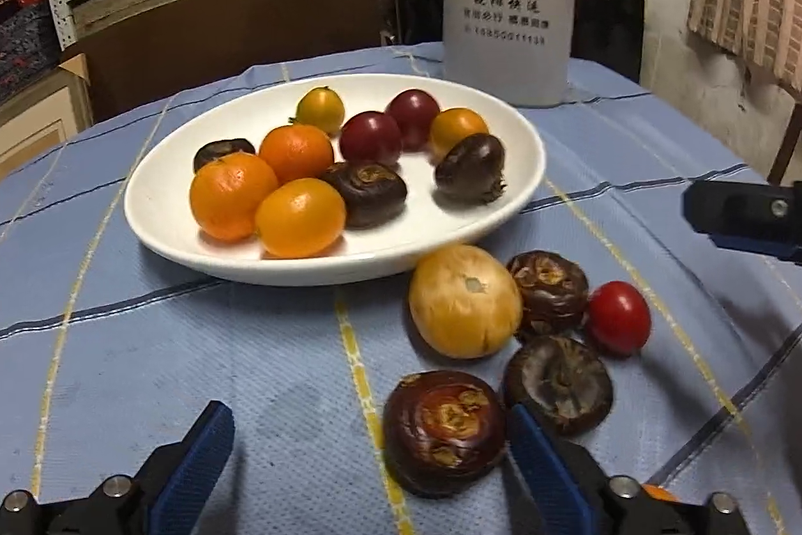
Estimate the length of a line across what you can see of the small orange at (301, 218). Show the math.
Real size ≈ 4.0 cm
Opposite edges: (263, 244), (338, 194)
Apparent size = √((338 - 263)² + (244 - 194)²) = 90 px
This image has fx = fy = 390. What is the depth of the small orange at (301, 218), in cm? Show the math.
Distance from the camera = focal length × real size / apparent size = 390 × 4.0 / 90 = 17.3 cm
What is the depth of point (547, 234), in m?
0.202
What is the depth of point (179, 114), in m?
0.378
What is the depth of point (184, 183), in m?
0.237
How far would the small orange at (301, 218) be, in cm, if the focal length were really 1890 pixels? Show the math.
Distance from the camera = focal length × real size / apparent size = 1890 × 4.0 / 90 = 84.0 cm
